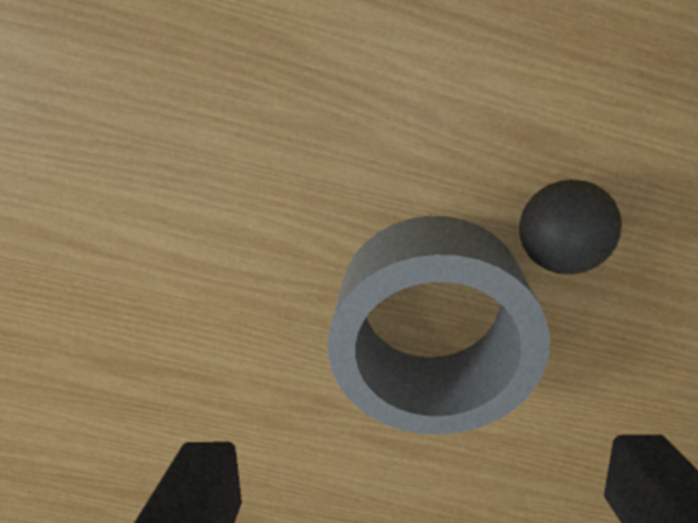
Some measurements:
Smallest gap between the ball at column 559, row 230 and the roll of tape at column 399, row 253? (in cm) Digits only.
0.7
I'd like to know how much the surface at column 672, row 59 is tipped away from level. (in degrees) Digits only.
0
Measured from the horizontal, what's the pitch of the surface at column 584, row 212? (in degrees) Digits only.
38
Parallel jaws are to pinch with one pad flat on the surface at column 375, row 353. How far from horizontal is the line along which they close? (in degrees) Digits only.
0
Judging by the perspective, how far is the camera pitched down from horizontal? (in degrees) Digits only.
64
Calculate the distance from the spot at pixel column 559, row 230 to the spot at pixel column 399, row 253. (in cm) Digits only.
6.7
